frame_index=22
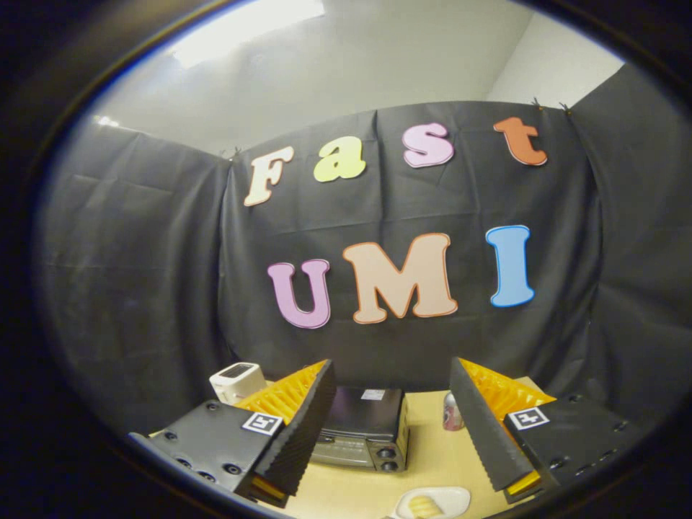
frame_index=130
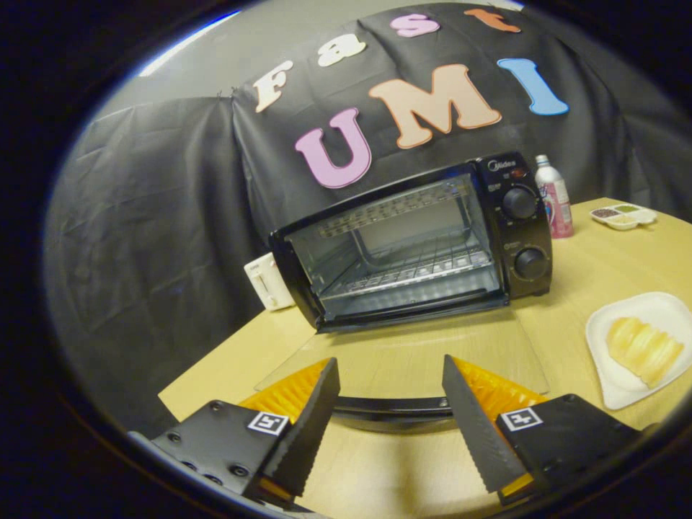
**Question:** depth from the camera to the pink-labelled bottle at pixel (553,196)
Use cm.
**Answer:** 30.0 centimetres

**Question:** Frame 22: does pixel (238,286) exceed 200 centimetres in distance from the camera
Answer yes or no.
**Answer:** No

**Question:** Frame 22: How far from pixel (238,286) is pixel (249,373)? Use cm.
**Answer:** 46.7 centimetres

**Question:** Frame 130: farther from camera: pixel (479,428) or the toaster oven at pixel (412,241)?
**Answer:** The toaster oven at pixel (412,241)

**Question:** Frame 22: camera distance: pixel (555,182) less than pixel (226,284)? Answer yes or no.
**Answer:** Yes

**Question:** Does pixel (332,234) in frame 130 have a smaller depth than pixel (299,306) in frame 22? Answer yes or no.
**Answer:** Yes

